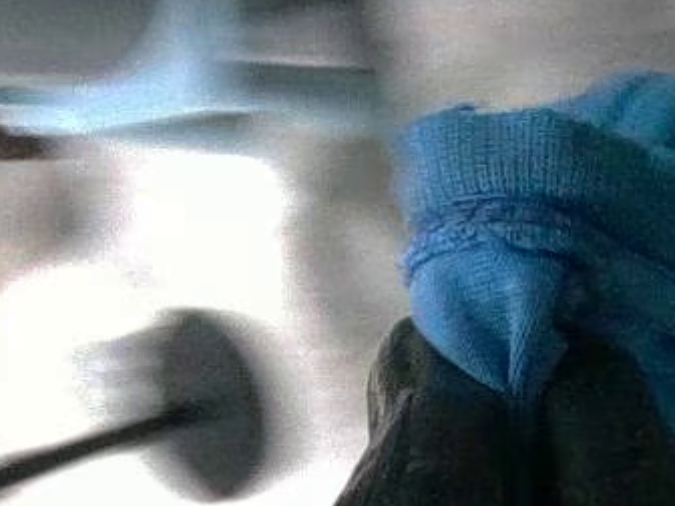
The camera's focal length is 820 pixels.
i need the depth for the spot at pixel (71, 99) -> about 0.898 metres
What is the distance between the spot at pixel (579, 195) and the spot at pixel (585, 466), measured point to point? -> about 0.028 metres
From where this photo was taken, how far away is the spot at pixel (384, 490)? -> about 0.064 metres
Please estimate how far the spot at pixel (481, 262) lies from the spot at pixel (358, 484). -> about 0.024 metres
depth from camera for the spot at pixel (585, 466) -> about 0.063 metres
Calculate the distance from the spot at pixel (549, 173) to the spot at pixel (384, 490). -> about 0.035 metres
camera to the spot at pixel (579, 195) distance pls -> about 0.078 metres
